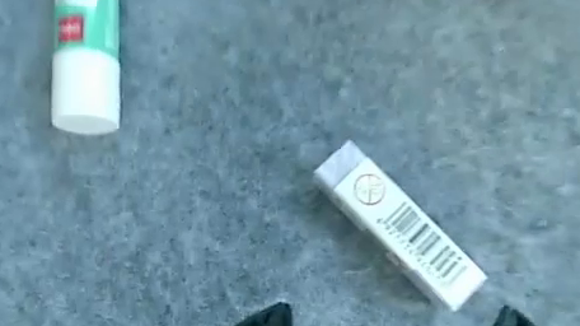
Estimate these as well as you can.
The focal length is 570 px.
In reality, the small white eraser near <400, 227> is 1.6 cm wide.
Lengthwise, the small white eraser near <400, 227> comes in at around 6.0 cm.
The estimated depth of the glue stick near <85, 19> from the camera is 17.7 cm.
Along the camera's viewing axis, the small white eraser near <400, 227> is 17.2 cm out.
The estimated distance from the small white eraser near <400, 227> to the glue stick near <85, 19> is 11.5 cm.
